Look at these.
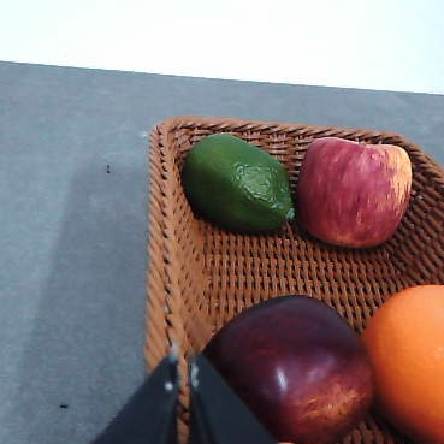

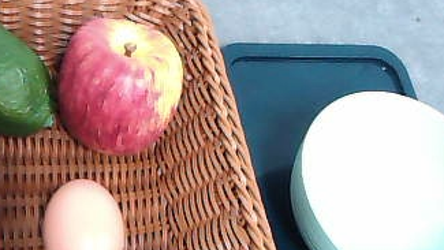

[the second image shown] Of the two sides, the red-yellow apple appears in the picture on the left.
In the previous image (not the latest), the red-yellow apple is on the right.
